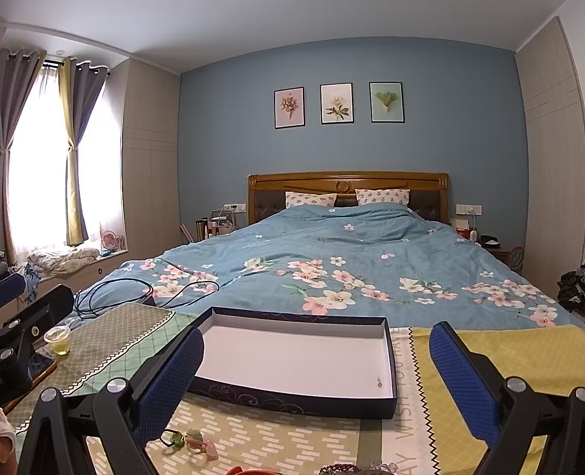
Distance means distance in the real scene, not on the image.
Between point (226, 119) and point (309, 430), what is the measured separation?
2904 millimetres

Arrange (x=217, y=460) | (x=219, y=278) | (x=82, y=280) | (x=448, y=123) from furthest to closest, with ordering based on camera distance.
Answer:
1. (x=448, y=123)
2. (x=82, y=280)
3. (x=219, y=278)
4. (x=217, y=460)

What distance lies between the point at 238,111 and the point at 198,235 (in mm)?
1319

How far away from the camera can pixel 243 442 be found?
0.212 metres

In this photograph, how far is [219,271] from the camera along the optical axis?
3.670 feet

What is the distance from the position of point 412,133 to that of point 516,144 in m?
1.032

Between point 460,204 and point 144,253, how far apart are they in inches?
117.98

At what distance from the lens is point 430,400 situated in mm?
243

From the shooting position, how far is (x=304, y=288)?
0.746 m

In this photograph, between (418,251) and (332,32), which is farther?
(332,32)

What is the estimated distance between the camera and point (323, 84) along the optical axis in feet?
7.571

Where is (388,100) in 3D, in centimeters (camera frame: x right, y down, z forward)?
(82.7, -122.5, 215.4)

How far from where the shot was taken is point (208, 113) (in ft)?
8.909

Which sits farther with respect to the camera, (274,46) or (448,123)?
(274,46)

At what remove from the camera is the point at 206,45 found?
216.6 centimetres

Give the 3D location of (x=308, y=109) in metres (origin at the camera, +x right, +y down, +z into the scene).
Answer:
(0.127, -1.184, 2.392)

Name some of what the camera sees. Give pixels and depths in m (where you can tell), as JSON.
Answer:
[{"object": "bed", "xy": [336, 263], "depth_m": 1.035}, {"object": "small cup", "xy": [57, 340]}, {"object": "phone", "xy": [39, 365]}, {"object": "cloth", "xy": [268, 435], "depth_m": 0.223}]

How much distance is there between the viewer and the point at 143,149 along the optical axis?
7.874ft
